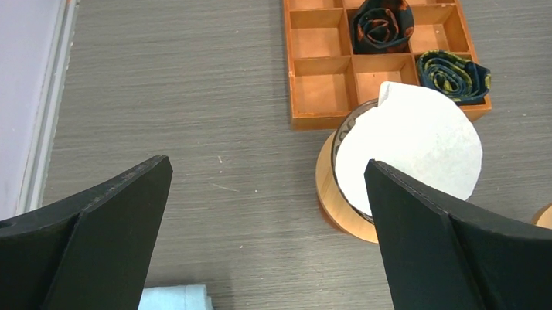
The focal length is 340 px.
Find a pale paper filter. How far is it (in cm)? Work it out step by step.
Location: (415, 134)
Opposite edges: (337, 155), (476, 132)
Apparent size = √((476 - 337)² + (155 - 132)²) = 141 px
True size ≈ 10.4 cm
Distance from the camera = focal length · true size / apparent size = 340 · 10.4 / 141 = 25.1 cm
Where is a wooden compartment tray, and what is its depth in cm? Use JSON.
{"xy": [338, 77], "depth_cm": 50.1}
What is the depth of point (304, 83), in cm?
49.9
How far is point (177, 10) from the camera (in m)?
0.559
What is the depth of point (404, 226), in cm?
10.6
